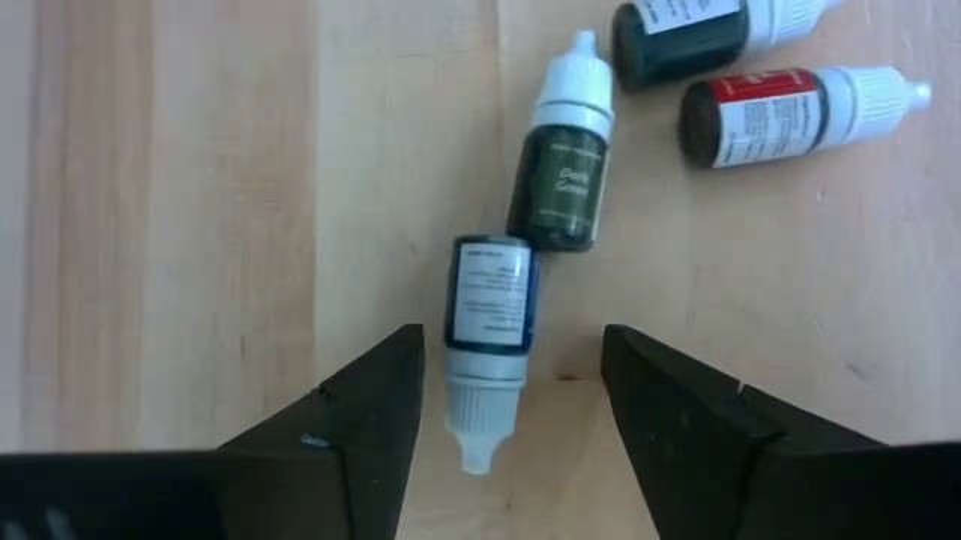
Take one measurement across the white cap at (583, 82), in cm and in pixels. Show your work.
Actual size ≈ 1.4 cm
Opposite edges: (545, 76), (612, 87)
Size in the image = √((612 − 545)² + (87 − 76)²) = 68 px
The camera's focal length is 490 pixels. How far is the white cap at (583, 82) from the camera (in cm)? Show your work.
Distance from the camera = focal length × actual size ÷ size in the image = 490 × 1.4 ÷ 68 = 10.1 cm
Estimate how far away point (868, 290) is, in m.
0.106
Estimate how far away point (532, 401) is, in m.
0.108
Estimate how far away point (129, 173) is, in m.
0.121
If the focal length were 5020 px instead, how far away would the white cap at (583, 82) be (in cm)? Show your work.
Distance from the camera = focal length × actual size ÷ size in the image = 5020 × 1.4 ÷ 68 = 103.4 cm
